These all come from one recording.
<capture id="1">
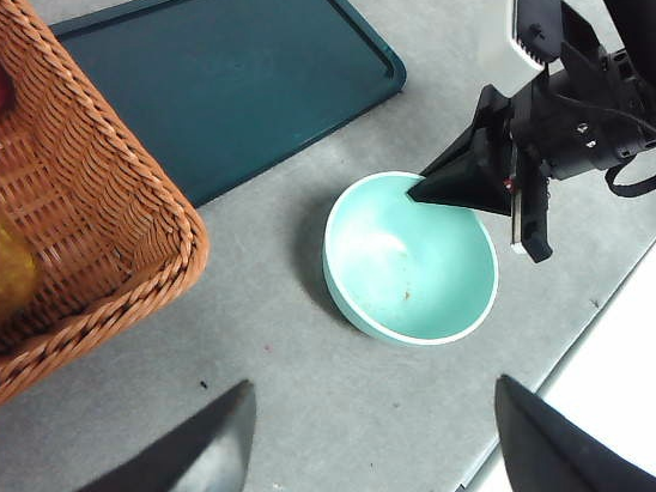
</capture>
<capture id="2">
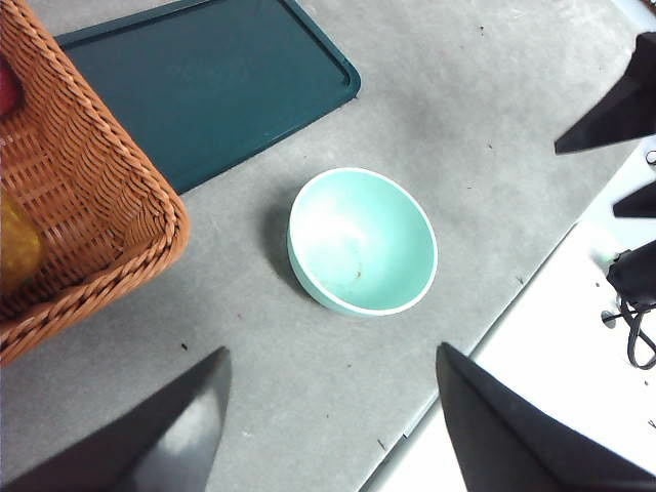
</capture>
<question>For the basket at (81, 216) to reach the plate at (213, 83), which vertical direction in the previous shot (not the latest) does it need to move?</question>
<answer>up</answer>
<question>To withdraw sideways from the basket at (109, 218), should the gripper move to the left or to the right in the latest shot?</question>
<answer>right</answer>
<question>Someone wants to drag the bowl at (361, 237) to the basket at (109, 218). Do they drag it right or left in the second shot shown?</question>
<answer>left</answer>
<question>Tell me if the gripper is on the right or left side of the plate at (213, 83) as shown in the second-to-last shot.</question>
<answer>right</answer>
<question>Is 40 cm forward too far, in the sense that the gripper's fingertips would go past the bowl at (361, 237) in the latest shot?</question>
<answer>Yes</answer>
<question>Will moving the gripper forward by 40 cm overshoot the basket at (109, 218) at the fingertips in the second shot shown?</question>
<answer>Yes</answer>
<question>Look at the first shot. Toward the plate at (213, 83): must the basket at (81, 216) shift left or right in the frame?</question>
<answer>right</answer>
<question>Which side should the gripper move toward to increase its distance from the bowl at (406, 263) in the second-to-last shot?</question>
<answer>left</answer>
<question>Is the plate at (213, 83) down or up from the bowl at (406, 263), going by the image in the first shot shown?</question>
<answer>up</answer>
